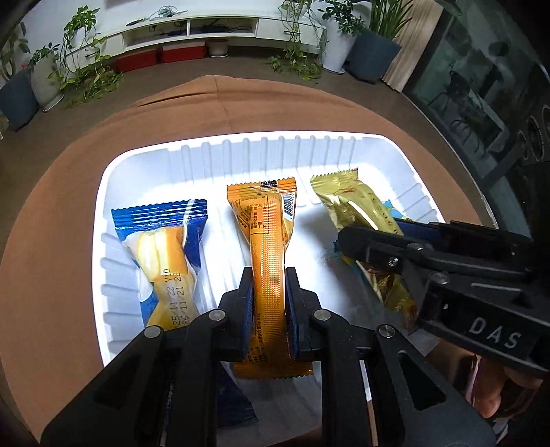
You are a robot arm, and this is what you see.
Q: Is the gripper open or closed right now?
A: The gripper is partly open, with a gap between its black fingers.
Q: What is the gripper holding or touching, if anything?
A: An orange wrapped bar is between its fingers, though it's not clear whether they are gripping it firmly.
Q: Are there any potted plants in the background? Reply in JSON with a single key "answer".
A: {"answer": "yes"}
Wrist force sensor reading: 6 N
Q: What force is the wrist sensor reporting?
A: The wrist force sensor is reporting 6 N.
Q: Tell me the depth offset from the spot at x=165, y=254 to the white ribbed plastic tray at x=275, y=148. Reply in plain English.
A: The gap is 0.070 m.
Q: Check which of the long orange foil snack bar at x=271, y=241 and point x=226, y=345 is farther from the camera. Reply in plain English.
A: The long orange foil snack bar at x=271, y=241 is the farther one.
